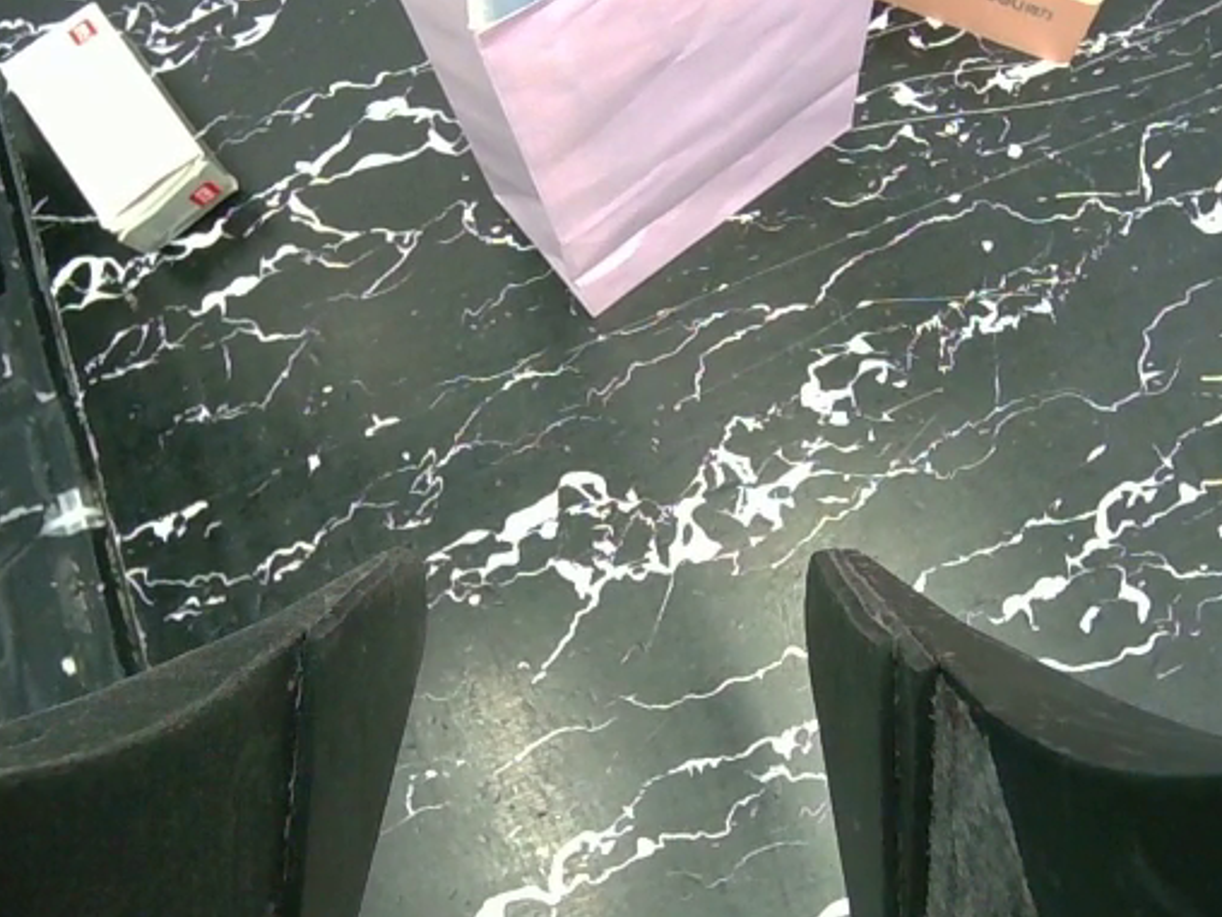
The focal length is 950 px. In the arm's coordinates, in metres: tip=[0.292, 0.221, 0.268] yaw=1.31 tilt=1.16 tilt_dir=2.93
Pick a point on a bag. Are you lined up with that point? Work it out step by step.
Bag: at (667, 66)
Spot straight below the gripper: (698, 663)
Error right in the image ≈ 0.002 m
Error up in the image ≈ 0.164 m
Image right, in the arm's axes = (cos(yaw), sin(yaw)) = (cos(1.31), sin(1.31)) = (0.258, 0.966)
Image up, in the arm's axes = (-sin(yaw), cos(yaw)) = (-0.966, 0.258)
Move = error right × image right + error up × image up = 0.002 × (0.258, 0.966) + 0.164 × (-0.966, 0.258) = (-0.158, 0.044) m
New position = tip + move = (0.292, 0.221) + (-0.158, 0.044) = (0.134, 0.265) m
Length of the move = √((-0.158)² + 0.044²) = 0.164 m
Lined up (within 0.02 m)? 0.164 ≥ 0.02, so no
